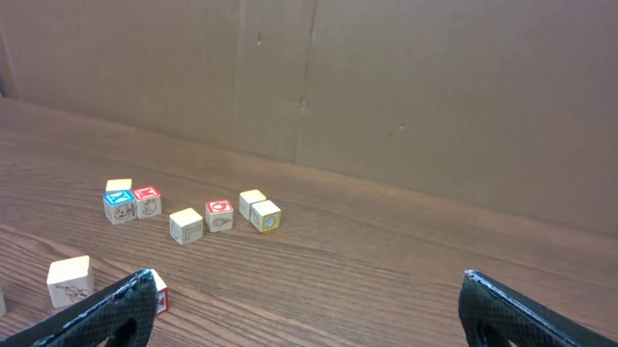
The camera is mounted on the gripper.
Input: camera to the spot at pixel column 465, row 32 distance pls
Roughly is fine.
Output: 0.50 m
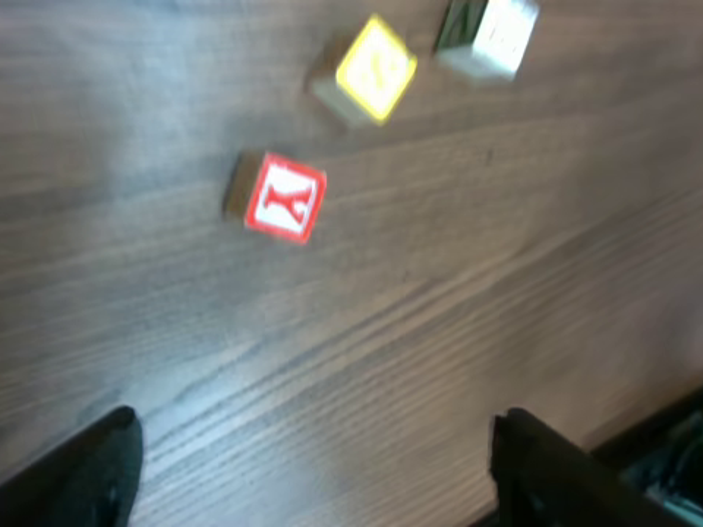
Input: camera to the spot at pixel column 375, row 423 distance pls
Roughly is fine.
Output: 0.29 m
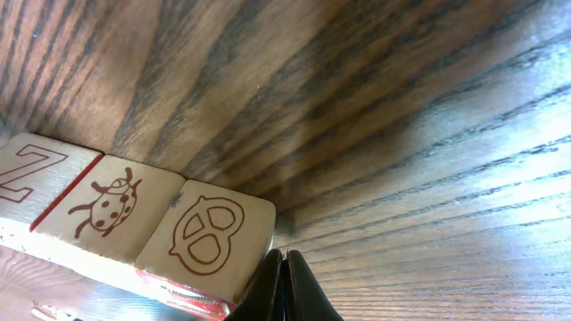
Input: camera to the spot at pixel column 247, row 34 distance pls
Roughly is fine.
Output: 0.05 m
